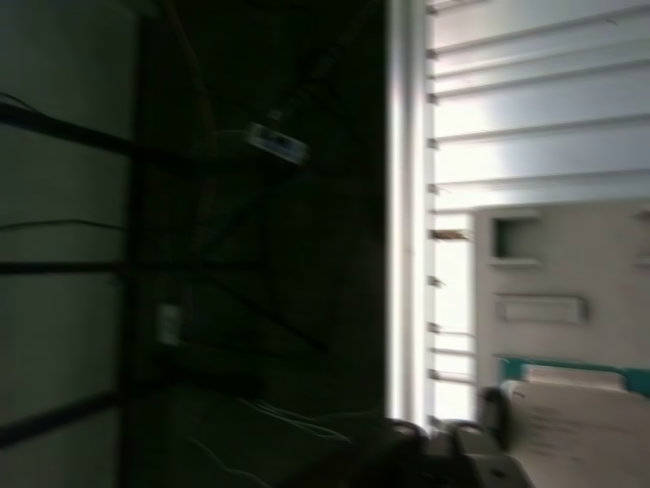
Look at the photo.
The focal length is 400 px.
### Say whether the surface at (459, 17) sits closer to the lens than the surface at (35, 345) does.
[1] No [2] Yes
2

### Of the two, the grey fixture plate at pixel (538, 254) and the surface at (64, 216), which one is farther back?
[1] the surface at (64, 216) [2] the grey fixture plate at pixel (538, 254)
1

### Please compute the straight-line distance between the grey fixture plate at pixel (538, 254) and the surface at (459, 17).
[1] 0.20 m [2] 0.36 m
1

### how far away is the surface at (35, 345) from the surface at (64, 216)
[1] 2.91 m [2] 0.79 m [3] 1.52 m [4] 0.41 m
4

